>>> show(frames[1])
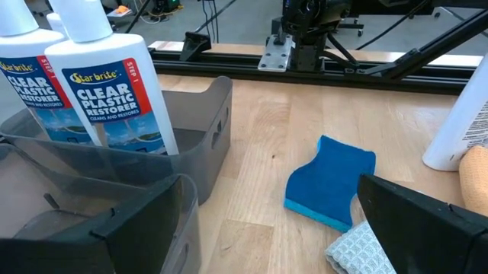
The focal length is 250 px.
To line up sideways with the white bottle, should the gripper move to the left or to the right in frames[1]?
left
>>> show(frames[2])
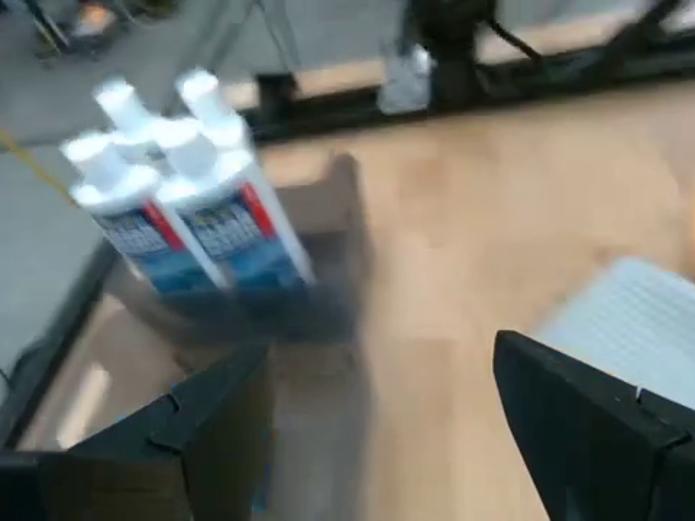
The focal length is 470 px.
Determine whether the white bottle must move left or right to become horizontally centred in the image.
right
